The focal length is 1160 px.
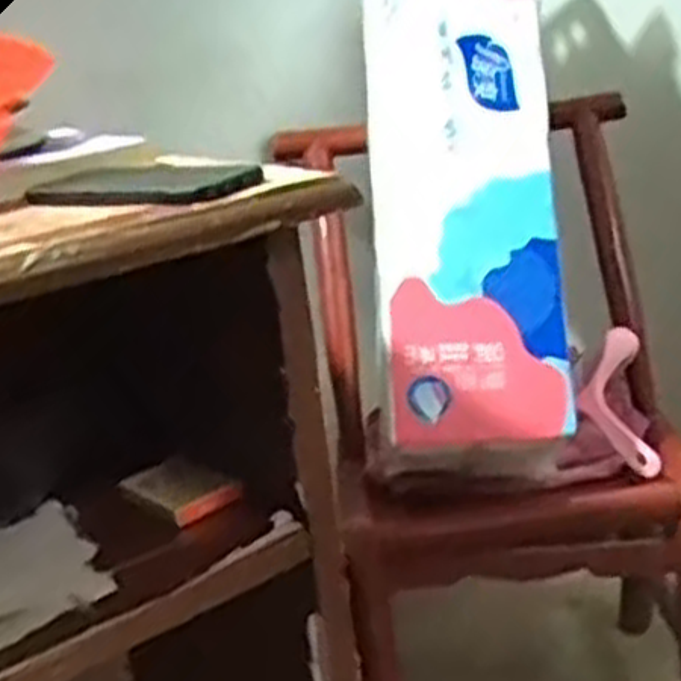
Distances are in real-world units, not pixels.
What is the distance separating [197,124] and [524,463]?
0.507 metres

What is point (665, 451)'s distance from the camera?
1140 mm

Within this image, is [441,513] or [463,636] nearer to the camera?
[441,513]

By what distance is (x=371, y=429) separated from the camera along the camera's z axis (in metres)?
1.241

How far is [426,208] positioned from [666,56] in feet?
1.341

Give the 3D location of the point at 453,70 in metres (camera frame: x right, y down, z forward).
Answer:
(0.111, -0.266, 1.141)

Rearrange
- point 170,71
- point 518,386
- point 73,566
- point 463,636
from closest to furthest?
point 73,566 → point 518,386 → point 170,71 → point 463,636

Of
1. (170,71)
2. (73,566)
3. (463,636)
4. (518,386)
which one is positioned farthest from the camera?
(463,636)

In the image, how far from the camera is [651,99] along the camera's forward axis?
137.0cm

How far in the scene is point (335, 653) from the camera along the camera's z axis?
3.128 feet

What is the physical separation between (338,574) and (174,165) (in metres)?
0.356

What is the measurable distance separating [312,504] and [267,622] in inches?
9.65

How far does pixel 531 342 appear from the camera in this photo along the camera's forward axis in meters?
1.090

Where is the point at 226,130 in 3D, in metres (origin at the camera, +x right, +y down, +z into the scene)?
(-0.124, -0.230, 1.289)

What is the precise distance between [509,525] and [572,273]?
0.294 meters

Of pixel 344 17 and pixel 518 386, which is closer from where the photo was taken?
pixel 518 386

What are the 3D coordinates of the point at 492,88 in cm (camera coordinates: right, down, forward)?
(15.0, -24.9, 114.2)

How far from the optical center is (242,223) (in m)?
0.783

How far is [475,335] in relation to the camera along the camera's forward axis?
109.5 centimetres

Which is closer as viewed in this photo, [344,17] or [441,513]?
[441,513]

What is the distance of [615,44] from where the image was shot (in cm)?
137.5

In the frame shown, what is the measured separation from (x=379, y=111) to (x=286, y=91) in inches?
7.18

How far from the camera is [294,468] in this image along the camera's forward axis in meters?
0.908
